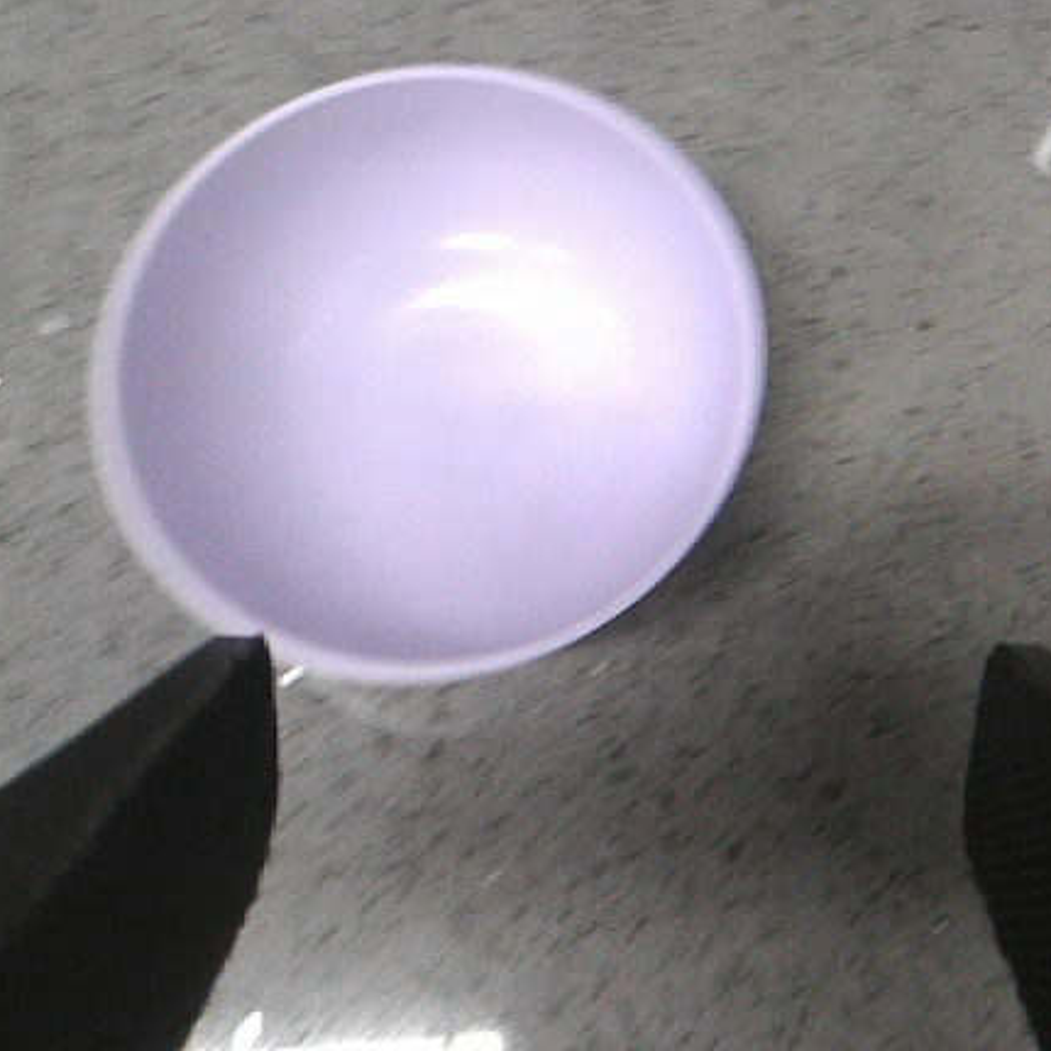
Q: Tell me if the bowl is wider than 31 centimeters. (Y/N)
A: N.
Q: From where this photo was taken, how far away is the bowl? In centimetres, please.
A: 29.5 centimeters.
